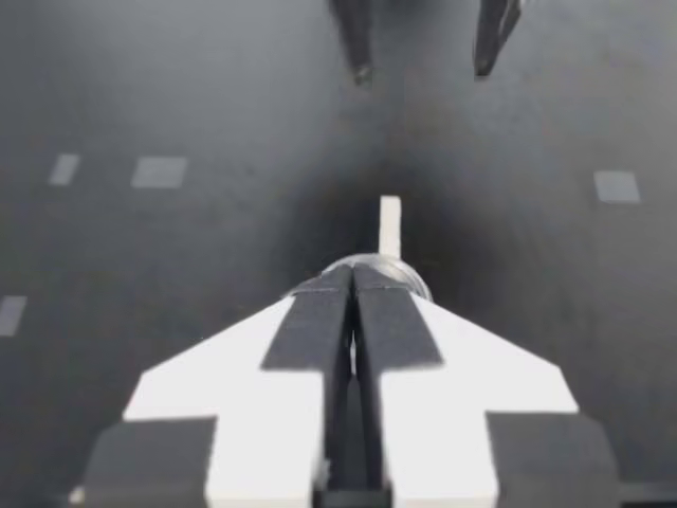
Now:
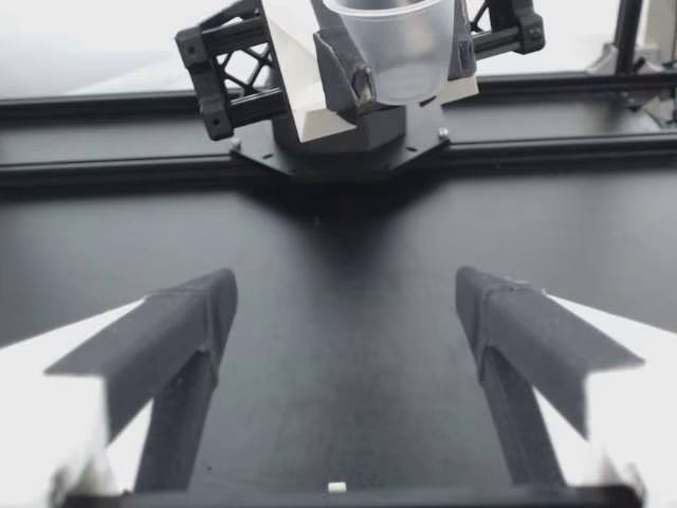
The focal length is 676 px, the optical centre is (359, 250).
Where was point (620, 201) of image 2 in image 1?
out of view
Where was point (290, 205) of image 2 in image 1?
out of view
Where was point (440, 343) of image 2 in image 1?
[511, 58]
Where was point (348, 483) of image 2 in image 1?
[402, 196]
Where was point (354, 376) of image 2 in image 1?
[412, 86]
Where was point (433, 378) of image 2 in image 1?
[501, 95]
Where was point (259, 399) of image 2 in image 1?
[304, 102]
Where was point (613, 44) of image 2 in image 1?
out of view
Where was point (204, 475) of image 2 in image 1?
[245, 176]
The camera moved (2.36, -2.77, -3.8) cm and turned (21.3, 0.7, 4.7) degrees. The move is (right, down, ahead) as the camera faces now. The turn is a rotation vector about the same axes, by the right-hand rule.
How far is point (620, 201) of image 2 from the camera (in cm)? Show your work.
In image 1: out of view, so can't triangulate
Depth ≈ 53.6 cm
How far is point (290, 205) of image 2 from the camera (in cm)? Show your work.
In image 1: out of view, so can't triangulate
Depth ≈ 55.7 cm
